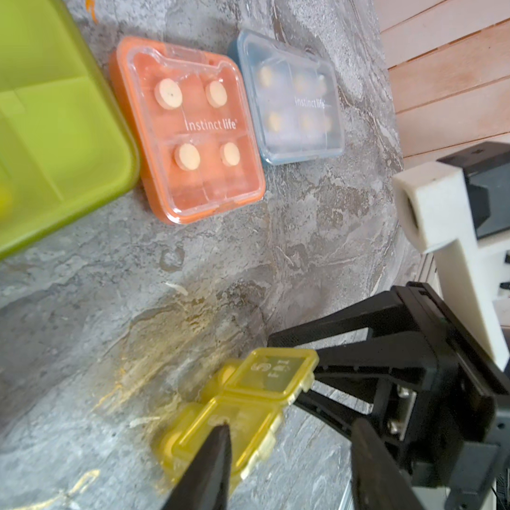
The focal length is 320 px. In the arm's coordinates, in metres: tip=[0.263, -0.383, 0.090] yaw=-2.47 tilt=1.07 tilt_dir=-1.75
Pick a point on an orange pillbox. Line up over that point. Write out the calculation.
Orange pillbox: at (189, 128)
Spot straight below the gripper: (153, 395)
Gap right in the picture ≈ -0.004 m
Gap up in the picture ≈ 0.107 m
Picture right, in the arm's axes = (cos(yaw), sin(yaw)) = (cos(-2.47), sin(-2.47)) = (-0.783, -0.622)
Picture up, in the arm's axes = (-sin(yaw), cos(yaw)) = (0.622, -0.783)
Move = gap right × picture right + gap up × picture up = -0.004 × (-0.783, -0.622) + 0.107 × (0.622, -0.783) = (0.070, -0.081) m
New position = tip + move = (0.263, -0.383) + (0.070, -0.081) = (0.333, -0.464) m
Length of the move = √(0.070² + (-0.081)²) = 0.107 m
Lined up already (within 0.02 m)? 0.107 ≥ 0.02, so no
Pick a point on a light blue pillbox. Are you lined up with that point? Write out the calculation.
Light blue pillbox: at (290, 100)
Spot straight below the gripper: (153, 395)
Gap right in the picture ≈ 0.062 m
Gap up in the picture ≈ 0.153 m
Picture right, in the arm's axes = (cos(yaw), sin(yaw)) = (cos(-2.47), sin(-2.47)) = (-0.783, -0.622)
Picture up, in the arm's axes = (-sin(yaw), cos(yaw)) = (0.622, -0.783)
Move = gap right × picture right + gap up × picture up = 0.062 × (-0.783, -0.622) + 0.153 × (0.622, -0.783) = (0.047, -0.158) m
New position = tip + move = (0.263, -0.383) + (0.047, -0.158) = (0.310, -0.541) m
Length of the move = √(0.047² + (-0.158)²) = 0.165 m
Lined up (within 0.02 m)? 0.165 ≥ 0.02, so no
